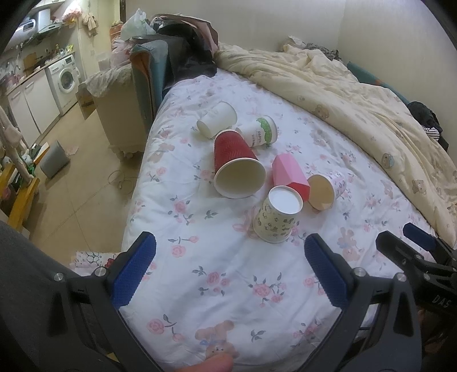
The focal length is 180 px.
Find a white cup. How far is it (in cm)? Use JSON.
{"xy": [217, 120], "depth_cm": 39.0}
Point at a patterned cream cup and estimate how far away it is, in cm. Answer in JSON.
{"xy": [278, 219], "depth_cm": 23.6}
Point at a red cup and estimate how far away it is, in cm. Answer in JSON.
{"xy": [236, 164], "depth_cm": 26.9}
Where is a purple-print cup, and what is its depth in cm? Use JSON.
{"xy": [327, 187], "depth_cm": 28.1}
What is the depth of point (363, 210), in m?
0.324
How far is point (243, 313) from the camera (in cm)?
18.8
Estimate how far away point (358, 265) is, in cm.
23.2
